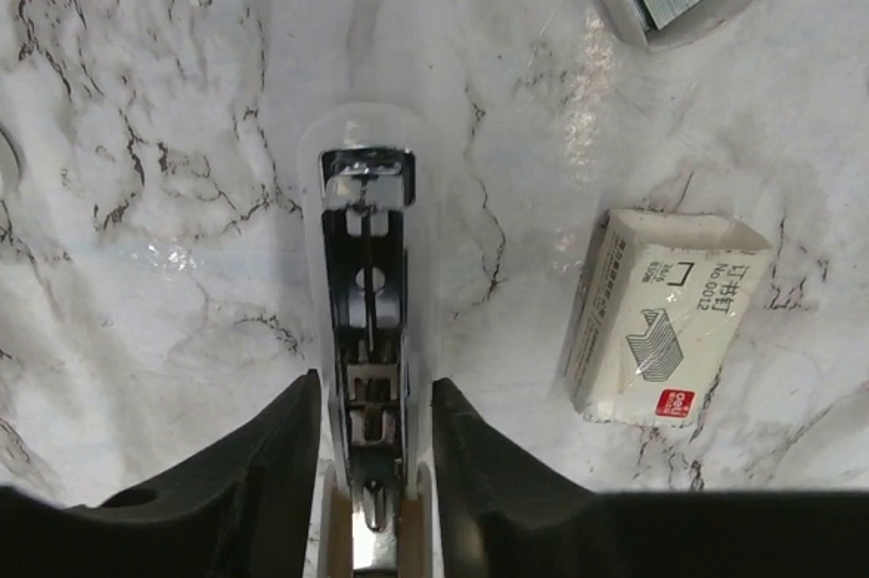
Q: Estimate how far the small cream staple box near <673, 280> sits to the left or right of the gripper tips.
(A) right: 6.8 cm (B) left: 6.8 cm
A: A
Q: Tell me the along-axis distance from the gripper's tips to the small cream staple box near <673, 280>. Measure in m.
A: 0.008 m.
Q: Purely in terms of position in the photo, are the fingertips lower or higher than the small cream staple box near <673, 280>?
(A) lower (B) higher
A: A
